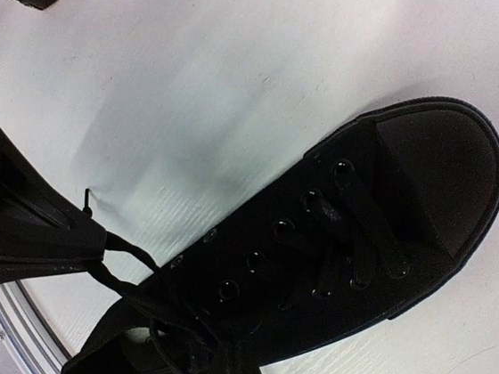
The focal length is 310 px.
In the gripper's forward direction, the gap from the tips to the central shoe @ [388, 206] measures 3.1 cm.
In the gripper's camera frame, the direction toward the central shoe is up.
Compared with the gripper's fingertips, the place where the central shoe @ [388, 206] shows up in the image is higher.
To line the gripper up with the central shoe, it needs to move 5.4 cm to the right.
